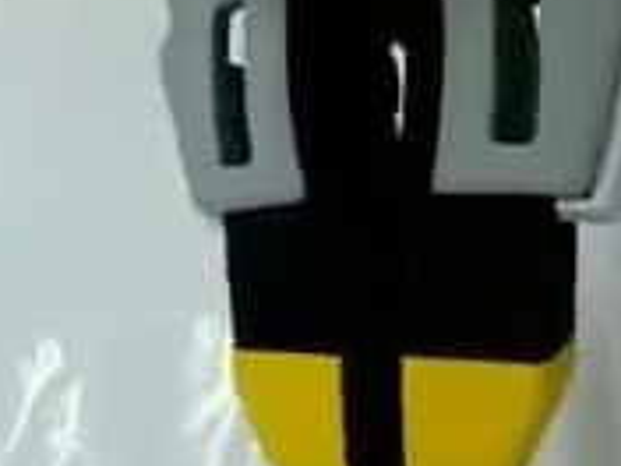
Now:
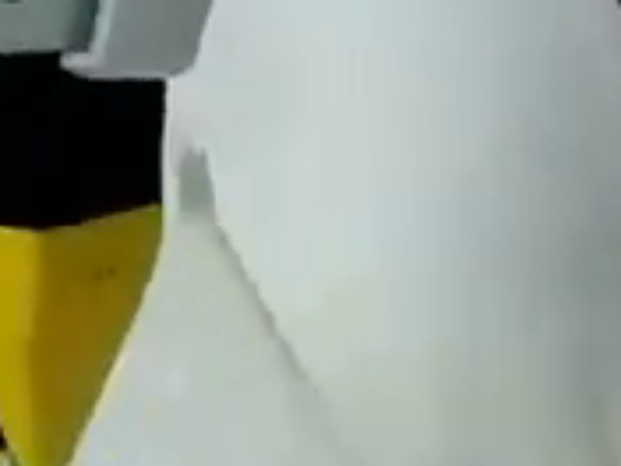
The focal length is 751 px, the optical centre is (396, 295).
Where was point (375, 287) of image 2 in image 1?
hidden
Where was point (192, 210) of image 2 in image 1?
hidden
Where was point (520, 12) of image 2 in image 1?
hidden
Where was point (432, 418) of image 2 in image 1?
hidden
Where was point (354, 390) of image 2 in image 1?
hidden
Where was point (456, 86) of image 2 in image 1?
hidden
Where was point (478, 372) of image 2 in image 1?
hidden
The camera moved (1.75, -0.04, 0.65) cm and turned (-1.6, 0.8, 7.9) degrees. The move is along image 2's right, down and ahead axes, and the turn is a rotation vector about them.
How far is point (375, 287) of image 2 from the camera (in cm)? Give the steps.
In image 1: hidden, so can't triangulate
Depth ~ 26.3 cm
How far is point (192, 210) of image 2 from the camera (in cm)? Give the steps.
In image 1: hidden, so can't triangulate
Depth ~ 33.3 cm
